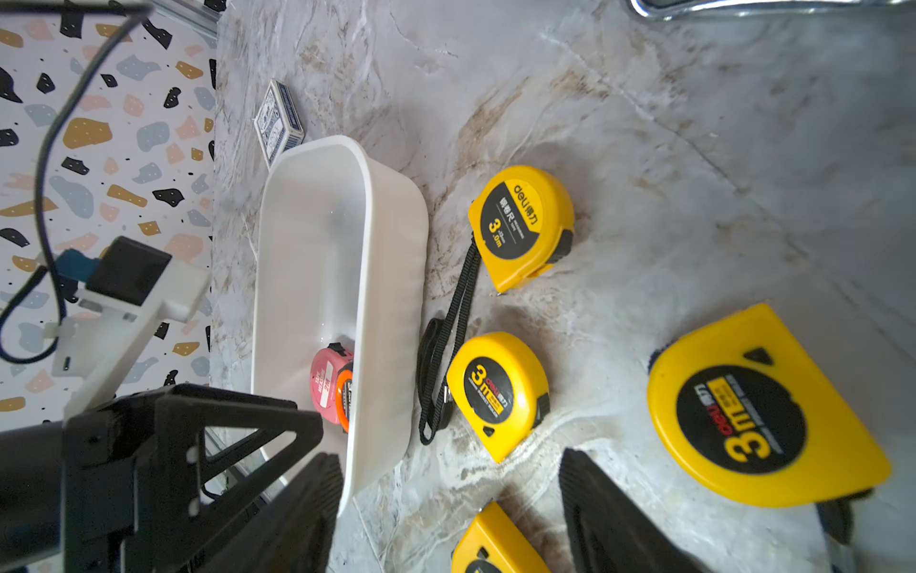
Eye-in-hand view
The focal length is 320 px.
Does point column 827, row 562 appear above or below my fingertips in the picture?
In the picture, point column 827, row 562 is below the fingertips.
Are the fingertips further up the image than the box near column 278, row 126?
No.
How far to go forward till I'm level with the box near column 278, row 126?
Around 35.0 centimetres forward.
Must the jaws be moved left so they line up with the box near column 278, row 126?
yes
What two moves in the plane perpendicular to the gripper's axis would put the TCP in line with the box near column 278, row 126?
It's 20.6 centimetres left and 7.4 centimetres up.
